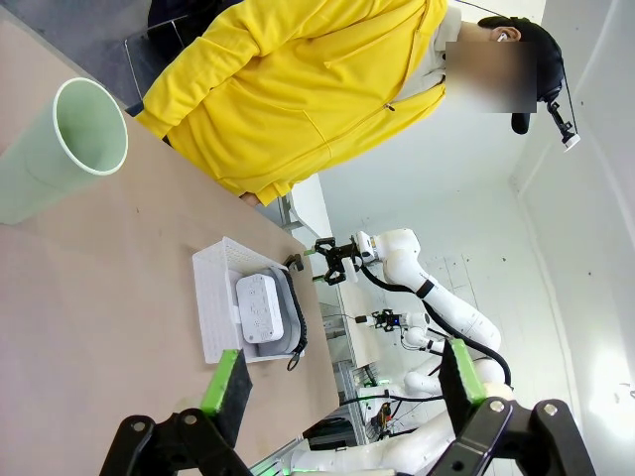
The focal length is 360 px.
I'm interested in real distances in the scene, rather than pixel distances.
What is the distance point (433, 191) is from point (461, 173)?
1.311 feet

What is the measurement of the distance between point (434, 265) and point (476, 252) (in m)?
0.488

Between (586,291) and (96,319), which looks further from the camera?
(586,291)

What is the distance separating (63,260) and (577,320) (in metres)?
3.575

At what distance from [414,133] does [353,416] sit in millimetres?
2301

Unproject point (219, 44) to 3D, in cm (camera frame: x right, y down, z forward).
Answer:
(-19.5, -39.3, 56.6)

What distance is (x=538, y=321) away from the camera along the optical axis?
10.461 ft

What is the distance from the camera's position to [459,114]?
2730 mm

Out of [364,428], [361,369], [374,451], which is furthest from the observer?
[361,369]

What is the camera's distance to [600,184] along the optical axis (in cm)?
199.6

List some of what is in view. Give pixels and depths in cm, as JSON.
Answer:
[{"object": "cup", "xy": [55, 149], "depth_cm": 20.0}]

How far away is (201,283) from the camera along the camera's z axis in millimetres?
590

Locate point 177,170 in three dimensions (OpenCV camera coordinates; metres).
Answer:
(-0.282, -0.164, 0.633)

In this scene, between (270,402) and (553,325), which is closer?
(270,402)

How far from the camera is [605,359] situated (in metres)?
2.230

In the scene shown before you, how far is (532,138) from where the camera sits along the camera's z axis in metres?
2.884

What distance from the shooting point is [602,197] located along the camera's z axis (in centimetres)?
201.0

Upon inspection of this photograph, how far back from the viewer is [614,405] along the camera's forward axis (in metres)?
2.060
